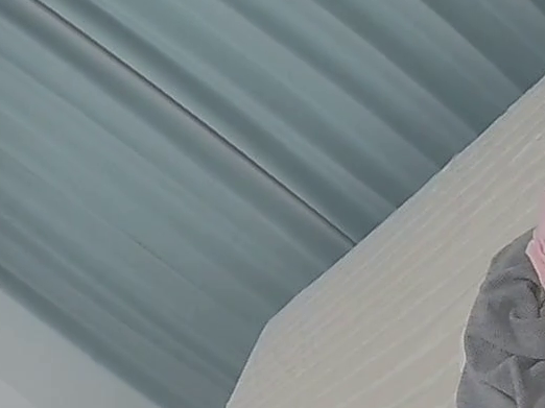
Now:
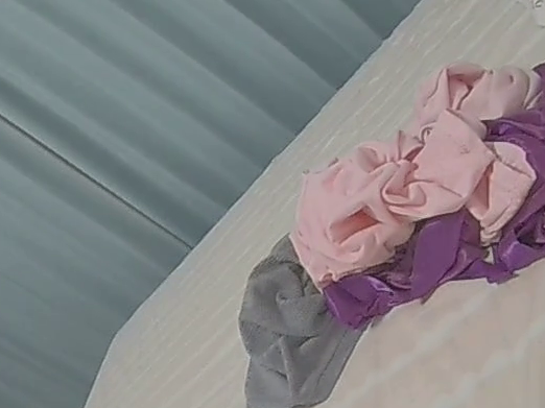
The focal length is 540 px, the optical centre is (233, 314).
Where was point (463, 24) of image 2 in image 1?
out of view
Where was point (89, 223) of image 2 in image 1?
[248, 208]
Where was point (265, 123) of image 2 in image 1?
[444, 119]
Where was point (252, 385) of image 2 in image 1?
[466, 401]
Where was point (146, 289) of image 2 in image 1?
[299, 278]
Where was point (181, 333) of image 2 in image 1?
[355, 331]
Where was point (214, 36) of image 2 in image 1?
[392, 26]
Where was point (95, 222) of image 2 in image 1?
[254, 208]
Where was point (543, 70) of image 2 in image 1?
out of view
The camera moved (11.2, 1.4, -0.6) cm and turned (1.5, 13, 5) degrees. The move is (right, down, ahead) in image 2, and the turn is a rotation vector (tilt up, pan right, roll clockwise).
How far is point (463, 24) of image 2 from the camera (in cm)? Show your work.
Match in image 1: out of view, so can't triangulate
Depth by eye ≈ 78.0 cm
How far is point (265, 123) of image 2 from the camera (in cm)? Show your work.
Match in image 1: (444, 119)
Lens distortion: too large to triangulate
Depth by eye ≈ 166.0 cm
